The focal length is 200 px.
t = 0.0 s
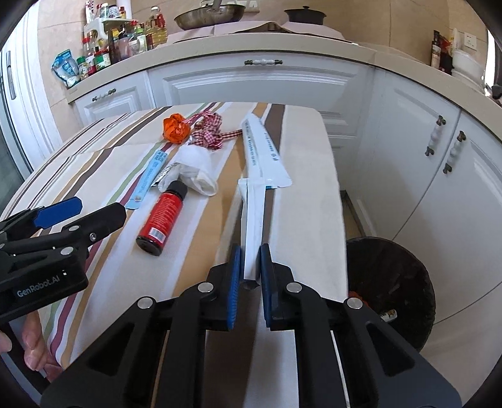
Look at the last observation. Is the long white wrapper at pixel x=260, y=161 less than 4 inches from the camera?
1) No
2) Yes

1) No

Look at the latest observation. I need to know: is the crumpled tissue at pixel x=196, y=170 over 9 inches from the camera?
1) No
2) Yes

1) No

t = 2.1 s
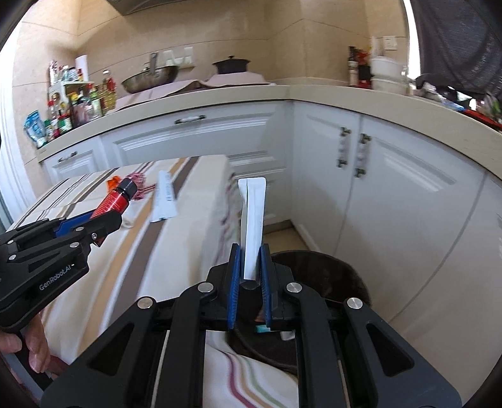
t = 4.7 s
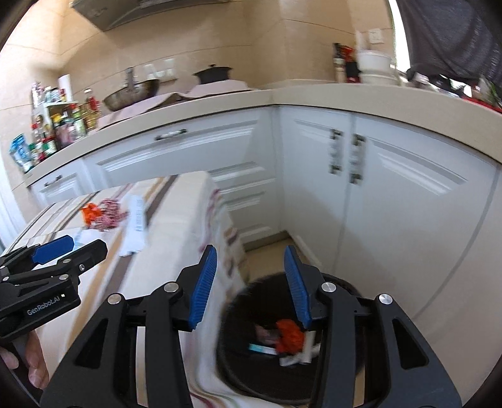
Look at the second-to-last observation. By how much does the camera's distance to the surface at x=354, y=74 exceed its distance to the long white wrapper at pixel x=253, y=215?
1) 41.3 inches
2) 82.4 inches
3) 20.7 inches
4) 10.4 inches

3) 20.7 inches

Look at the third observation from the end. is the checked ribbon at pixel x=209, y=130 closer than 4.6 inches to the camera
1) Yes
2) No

2) No

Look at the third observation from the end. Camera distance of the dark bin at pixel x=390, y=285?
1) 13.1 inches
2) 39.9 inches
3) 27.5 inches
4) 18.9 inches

1) 13.1 inches

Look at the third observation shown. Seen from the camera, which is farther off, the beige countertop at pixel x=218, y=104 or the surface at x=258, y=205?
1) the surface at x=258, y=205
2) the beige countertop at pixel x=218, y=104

1) the surface at x=258, y=205

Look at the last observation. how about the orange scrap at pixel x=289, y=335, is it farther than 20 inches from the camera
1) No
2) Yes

1) No

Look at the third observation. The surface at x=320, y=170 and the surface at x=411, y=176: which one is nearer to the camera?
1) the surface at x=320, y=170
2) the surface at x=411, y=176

2) the surface at x=411, y=176

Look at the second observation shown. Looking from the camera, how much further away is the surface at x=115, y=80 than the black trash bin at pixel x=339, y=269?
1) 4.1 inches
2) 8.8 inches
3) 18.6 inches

3) 18.6 inches

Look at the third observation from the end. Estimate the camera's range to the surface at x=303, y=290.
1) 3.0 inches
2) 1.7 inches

1) 3.0 inches

